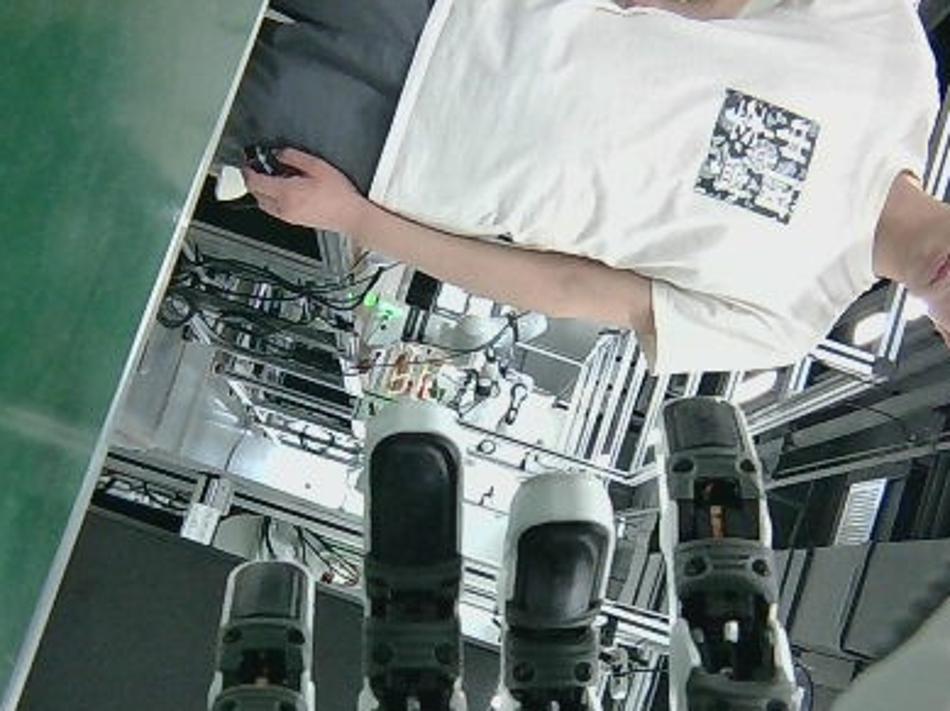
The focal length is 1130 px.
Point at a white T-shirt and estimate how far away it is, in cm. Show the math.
Position in the image: (711, 157)
Edge pixels: (436, 9), (883, 199)
Apparent size = sqrt((883 - 436)**2 + (199 - 9)**2) = 486 px
True size ~ 60.1 cm
Depth = focal length * true size / apparent size = 1130 * 60.1 / 486 = 139.7 cm
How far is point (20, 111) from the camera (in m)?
0.143
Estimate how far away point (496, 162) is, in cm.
136.7
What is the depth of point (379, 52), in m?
1.358
